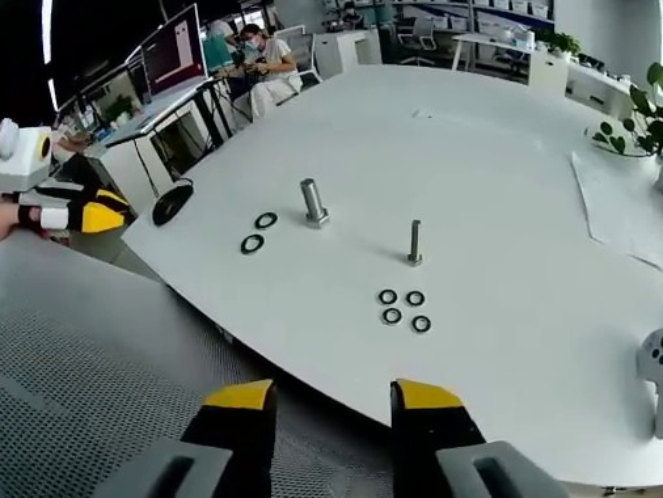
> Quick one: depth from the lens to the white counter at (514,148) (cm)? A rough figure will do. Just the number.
44
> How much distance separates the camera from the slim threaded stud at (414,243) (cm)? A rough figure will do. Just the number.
28
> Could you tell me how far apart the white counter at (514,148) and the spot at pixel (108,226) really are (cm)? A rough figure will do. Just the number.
65
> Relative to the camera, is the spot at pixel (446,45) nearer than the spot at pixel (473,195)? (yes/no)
no
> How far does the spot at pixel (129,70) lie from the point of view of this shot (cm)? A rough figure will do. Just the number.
291
